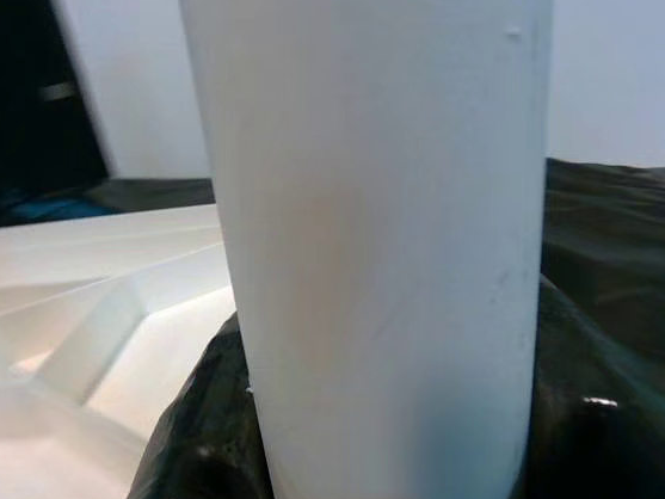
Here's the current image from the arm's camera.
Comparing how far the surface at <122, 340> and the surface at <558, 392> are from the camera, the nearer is the surface at <558, 392>.
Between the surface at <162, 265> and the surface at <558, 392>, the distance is 0.29 metres.
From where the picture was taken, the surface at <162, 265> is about 0.32 metres away.
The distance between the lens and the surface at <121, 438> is 0.21 metres.
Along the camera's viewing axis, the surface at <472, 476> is 0.06 metres out.
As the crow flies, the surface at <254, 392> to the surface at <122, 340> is 0.24 metres.
